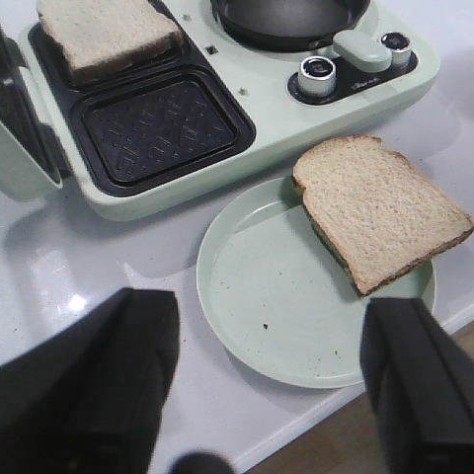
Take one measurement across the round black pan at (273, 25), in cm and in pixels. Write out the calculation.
Real size ≈ 12.6 cm
Opposite edges: (223, 25), (354, 25)
Size in the image = 354 - 223 = 131 px
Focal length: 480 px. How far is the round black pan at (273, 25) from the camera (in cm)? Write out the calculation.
Distance from the camera = focal length · real size / size in the image = 480 · 12.6 / 131 = 46.2 cm
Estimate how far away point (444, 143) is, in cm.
48.5
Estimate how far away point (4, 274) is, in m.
0.393
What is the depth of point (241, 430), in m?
0.328
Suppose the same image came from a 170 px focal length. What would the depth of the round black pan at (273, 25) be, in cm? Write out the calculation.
Distance from the camera = focal length · real size / size in the image = 170 · 12.6 / 131 = 16.4 cm
